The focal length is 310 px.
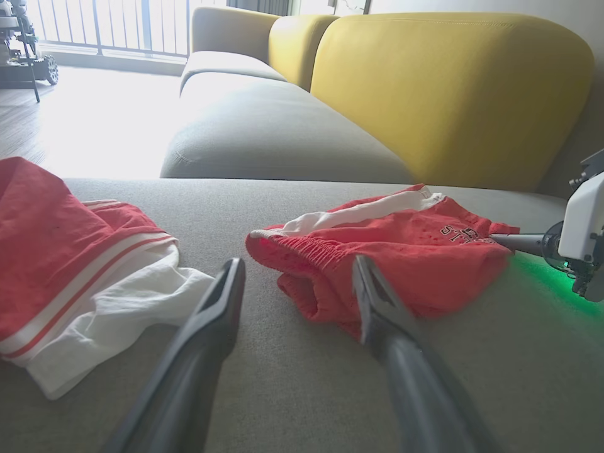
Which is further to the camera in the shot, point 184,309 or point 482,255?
point 482,255

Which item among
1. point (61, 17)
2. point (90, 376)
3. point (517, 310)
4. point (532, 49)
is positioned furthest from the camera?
point (61, 17)

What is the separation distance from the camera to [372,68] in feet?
3.064

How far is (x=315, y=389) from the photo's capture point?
0.648ft

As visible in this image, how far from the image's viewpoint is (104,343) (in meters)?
0.181

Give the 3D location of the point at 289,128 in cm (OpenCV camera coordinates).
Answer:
(-3.0, -23.8, 73.8)

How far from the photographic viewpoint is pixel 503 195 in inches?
21.11

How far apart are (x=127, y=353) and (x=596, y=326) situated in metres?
0.394

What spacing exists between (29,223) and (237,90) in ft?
3.142

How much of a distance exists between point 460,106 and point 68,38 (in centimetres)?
346.7

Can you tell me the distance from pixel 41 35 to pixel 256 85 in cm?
281.2

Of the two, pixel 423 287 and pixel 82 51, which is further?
pixel 82 51

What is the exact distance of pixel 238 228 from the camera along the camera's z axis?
0.324m

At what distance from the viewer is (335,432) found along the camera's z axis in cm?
18.0

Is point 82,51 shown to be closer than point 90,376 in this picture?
No

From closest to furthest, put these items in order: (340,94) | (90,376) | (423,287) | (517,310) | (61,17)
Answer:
1. (90,376)
2. (423,287)
3. (517,310)
4. (340,94)
5. (61,17)

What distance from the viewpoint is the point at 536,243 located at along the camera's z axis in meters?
0.313

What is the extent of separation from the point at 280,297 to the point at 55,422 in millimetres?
156

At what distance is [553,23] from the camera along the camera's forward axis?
592mm

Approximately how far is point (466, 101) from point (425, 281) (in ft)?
1.840

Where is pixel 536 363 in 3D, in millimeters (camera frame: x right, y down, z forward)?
(182, 106, 239)

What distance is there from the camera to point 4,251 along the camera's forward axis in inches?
6.69

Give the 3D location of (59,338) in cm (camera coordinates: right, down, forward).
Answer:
(-14.0, 6.5, 17.3)
